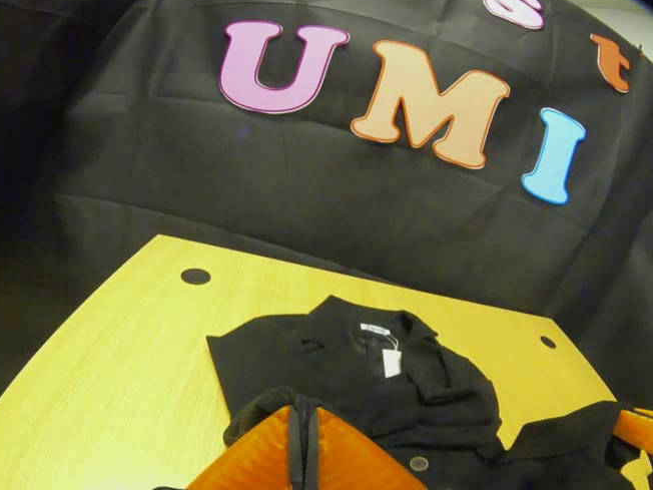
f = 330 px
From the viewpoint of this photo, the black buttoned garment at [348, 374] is 0.372 meters away.
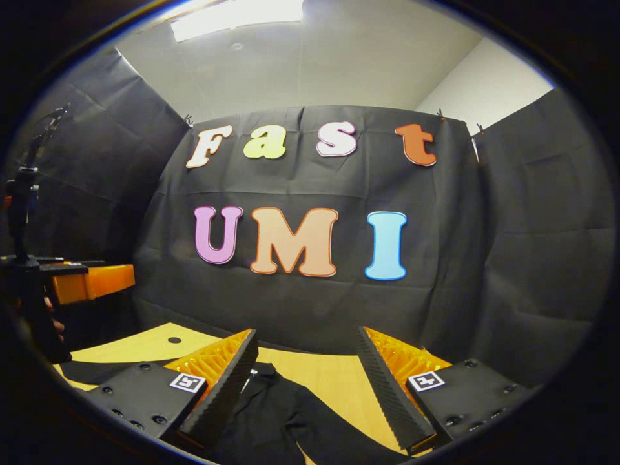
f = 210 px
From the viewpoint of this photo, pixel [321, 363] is 0.597 meters away.
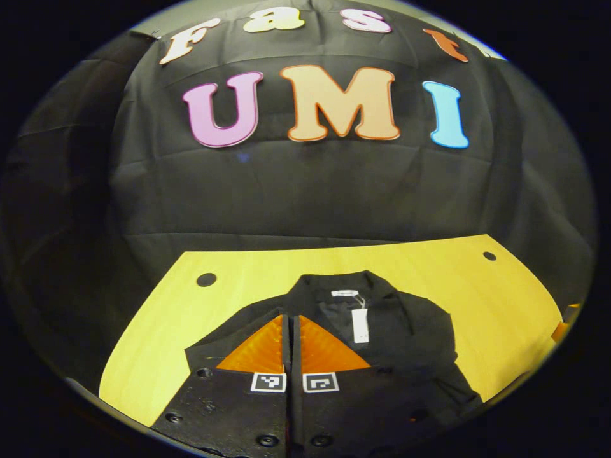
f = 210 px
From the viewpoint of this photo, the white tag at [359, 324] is 0.309 meters away.
